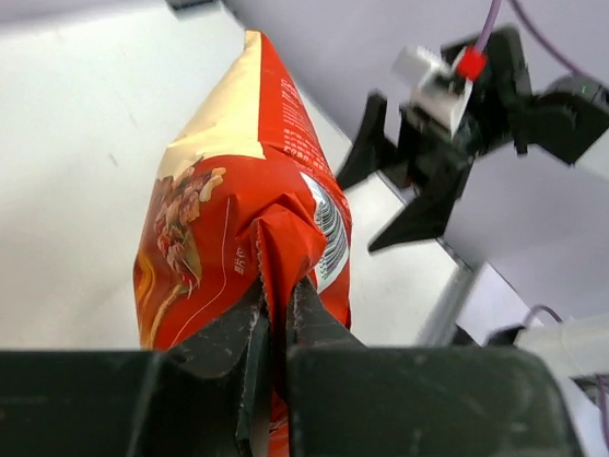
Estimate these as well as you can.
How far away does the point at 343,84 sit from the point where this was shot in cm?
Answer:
81.4 cm.
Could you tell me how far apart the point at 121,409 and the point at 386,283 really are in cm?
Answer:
68.1 cm.
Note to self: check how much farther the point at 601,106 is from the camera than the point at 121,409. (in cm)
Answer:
33.5 cm.
